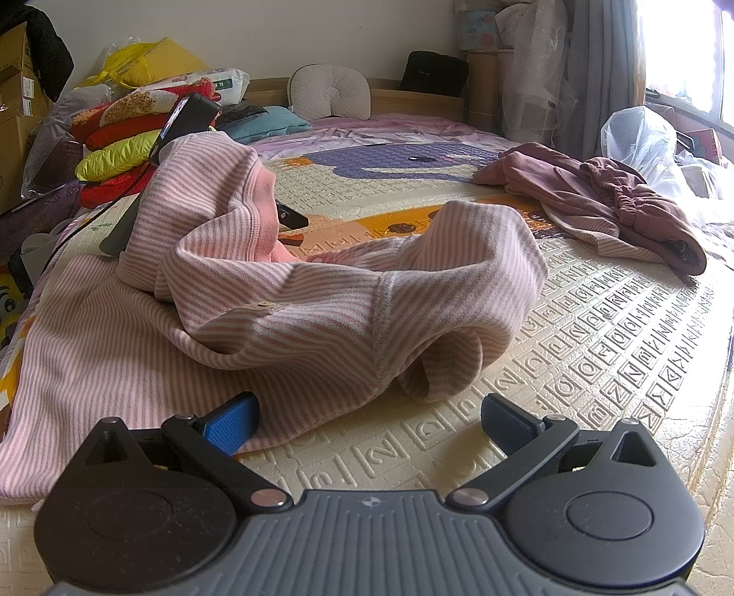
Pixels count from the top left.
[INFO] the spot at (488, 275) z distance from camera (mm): 142
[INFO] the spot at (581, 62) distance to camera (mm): 1060
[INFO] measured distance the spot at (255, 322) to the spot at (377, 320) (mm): 54
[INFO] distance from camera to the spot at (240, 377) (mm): 154
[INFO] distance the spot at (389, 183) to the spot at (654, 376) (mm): 418
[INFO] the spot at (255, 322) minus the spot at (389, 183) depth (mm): -326
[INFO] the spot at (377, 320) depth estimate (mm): 141
